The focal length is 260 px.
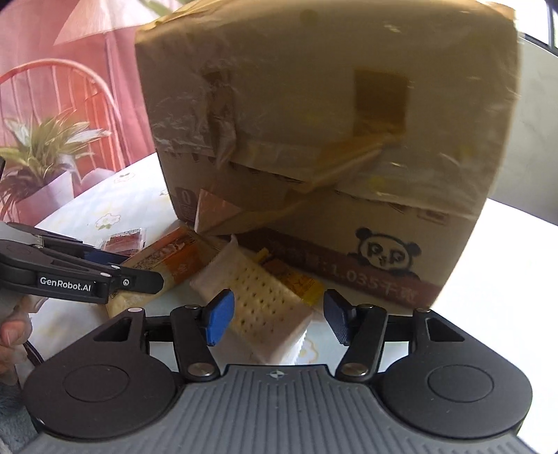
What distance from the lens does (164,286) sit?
21.4cm

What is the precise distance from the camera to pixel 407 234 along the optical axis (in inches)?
5.98

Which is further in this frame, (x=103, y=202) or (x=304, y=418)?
(x=103, y=202)

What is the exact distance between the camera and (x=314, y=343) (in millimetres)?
173

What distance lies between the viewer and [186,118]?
7.56 inches

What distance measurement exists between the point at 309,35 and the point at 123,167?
543mm

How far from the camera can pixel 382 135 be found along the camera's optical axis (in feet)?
0.40

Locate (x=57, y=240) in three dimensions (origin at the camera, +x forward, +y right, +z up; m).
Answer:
(0.164, -0.190, -0.008)

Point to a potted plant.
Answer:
(38, 163)

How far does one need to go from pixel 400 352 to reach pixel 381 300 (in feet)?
0.19

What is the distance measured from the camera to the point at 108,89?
1.287 ft

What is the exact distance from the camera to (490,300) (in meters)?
0.17

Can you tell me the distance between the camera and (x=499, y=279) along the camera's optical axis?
0.19 metres

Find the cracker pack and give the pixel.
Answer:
(264, 307)

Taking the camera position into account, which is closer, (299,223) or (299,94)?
(299,94)

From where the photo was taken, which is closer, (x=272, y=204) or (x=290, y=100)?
(x=290, y=100)

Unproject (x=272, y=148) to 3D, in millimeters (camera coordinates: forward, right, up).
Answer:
(165, -3, 54)

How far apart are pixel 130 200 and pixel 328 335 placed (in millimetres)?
338

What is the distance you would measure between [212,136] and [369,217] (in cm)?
13.0

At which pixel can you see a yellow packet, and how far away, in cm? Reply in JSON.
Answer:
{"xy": [299, 283], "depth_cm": 20.5}
